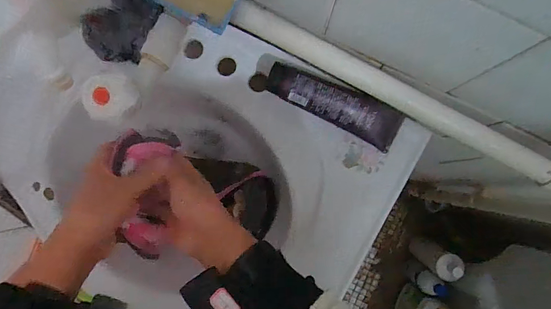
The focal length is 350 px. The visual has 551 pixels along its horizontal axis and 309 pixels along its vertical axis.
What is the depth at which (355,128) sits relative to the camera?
18.49 inches

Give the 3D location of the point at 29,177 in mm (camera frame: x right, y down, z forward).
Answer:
(-375, 35, 530)

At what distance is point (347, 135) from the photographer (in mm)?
478

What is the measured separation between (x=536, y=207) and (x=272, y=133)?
441 mm

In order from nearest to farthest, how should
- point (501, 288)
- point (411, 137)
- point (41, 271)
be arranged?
point (41, 271) < point (411, 137) < point (501, 288)

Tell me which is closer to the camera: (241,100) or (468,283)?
(241,100)

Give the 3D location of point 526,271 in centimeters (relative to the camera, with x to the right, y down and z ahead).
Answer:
(50.9, 23.8, 68.9)

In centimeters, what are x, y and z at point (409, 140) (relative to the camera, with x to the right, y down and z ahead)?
(18.4, -1.9, 47.3)

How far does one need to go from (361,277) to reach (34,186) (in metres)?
0.988

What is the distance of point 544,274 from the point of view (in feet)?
2.113

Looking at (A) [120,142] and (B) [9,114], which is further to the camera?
(B) [9,114]

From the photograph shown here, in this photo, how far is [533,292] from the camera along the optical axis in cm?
67.6

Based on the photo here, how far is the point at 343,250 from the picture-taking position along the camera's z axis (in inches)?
19.10

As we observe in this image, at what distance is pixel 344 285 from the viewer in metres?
0.479

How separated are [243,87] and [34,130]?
32.7 centimetres

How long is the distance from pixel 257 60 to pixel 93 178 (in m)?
0.263

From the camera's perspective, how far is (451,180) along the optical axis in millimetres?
811

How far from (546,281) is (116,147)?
774mm

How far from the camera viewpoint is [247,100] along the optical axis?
507mm

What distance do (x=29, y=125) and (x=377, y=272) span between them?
41.28 inches

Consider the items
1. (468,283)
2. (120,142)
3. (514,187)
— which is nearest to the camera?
(120,142)

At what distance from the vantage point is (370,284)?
1158mm
